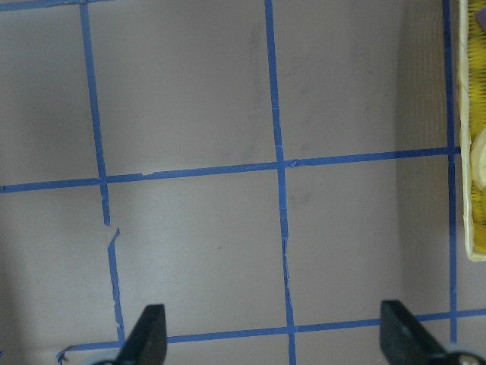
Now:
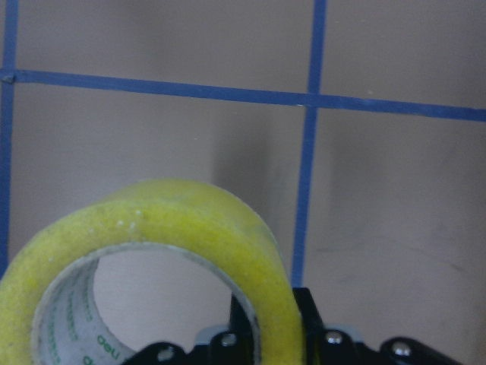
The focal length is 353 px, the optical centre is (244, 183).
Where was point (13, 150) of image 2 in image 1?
[91, 46]
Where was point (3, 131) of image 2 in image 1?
[83, 35]
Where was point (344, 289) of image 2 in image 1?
[305, 97]
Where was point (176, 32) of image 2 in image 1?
out of view
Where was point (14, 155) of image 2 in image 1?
[92, 49]
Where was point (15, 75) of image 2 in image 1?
out of view
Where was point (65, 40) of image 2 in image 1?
out of view
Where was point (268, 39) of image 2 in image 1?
out of view
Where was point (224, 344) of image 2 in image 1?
on the gripper
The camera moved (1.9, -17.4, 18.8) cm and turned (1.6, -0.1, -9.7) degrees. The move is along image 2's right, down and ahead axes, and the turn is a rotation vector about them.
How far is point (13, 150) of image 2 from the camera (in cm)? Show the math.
Same point in image 1: (91, 46)
Lens distortion: small
Corrected for the turn = (91, 46) rotated by (-1.6, 0.1, 9.7) degrees = (118, 34)
Disparity in y = 34 − 150 = -116 px
Pixels from centre = 34 − 183 = -149 px
Depth = (focal length × move down − pixels from centre × move ahead) ÷ disparity = (353 × (-17.4) − (-149) × 18.8) ÷ (-116) = (-6142.2 − (-2801.2)) ÷ (-116) = -3341 ÷ (-116) = 28.8 cm
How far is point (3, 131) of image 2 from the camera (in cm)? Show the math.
Same point in image 1: (83, 35)
Lens distortion: small
Corrected for the turn = (83, 35) rotated by (-1.6, 0.1, 9.7) degrees = (112, 22)
Disparity in x = 112 − 3 = 109 px
Pixels from centre = 112 − 244 = -132 px
Depth = (focal length × move right − pixels from centre × move ahead) ÷ disparity = (353 × 1.9 − (-132) × 18.8) ÷ 109 = (670.7 − (-2481.6)) ÷ 109 = 3152.3 ÷ 109 = 28.9 cm
